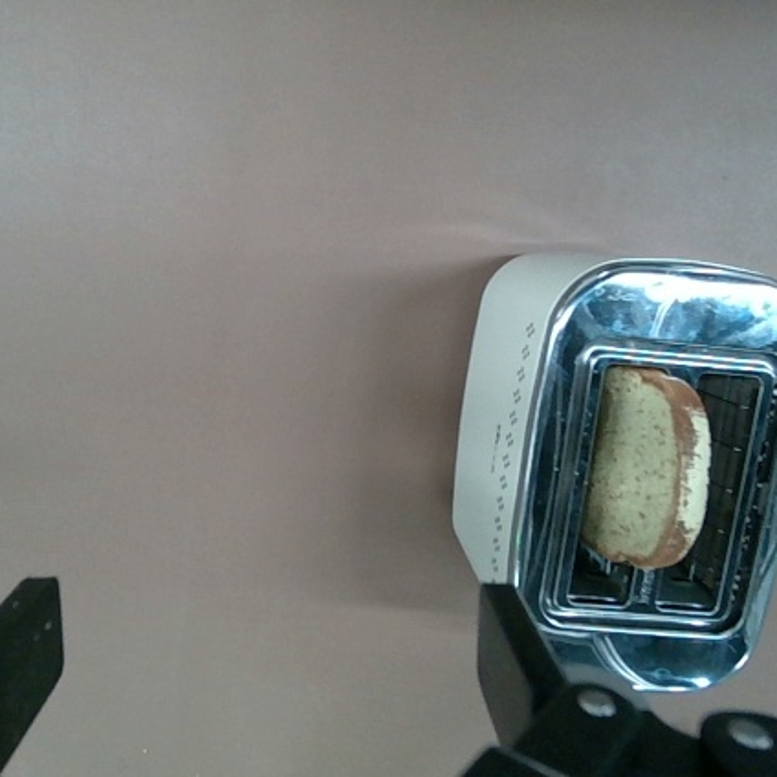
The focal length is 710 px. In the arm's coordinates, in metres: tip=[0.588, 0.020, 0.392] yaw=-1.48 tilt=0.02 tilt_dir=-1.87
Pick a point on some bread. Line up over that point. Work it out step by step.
Bread: pixel (651, 451)
Spot straight below the gripper: (297, 355)
Offset right in the picture ≈ 0.184 m
Offset up in the picture ≈ -0.024 m
Picture right, in the arm's axes = (cos(yaw), sin(yaw)) = (cos(-1.48), sin(-1.48)) = (0.091, -0.996)
Picture up, in the arm's axes = (-sin(yaw), cos(yaw)) = (0.996, 0.091)
Move = offset right × picture right + offset up × picture up = 0.184 × (0.091, -0.996) + (-0.024) × (0.996, 0.091) = (-0.007, -0.185) m
Goal = tip + move = (0.588, 0.020) + (-0.007, -0.185) = (0.581, -0.165) m
Distance to move = √((-0.007)² + (-0.185)²) = 0.185 m
Lined up before moving (within 0.02 m)? 0.185 ≥ 0.02, so no
